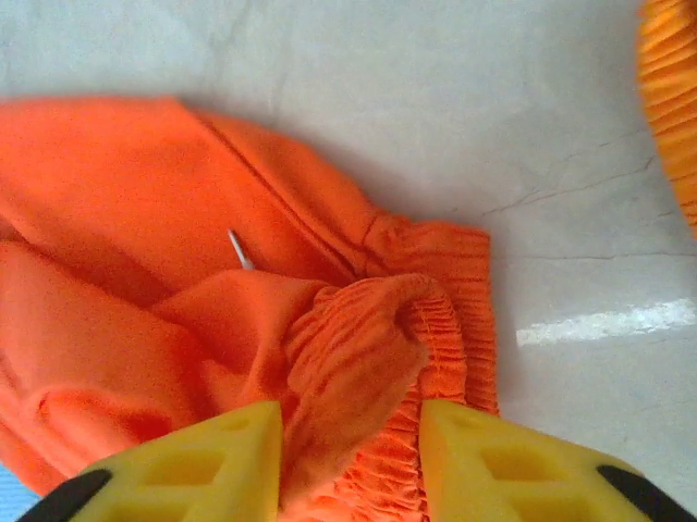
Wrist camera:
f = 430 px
lateral move to align with the orange cloth at column 138, row 334	left: 8.8cm
the orange cloth at column 138, row 334 camera depth	17.9cm
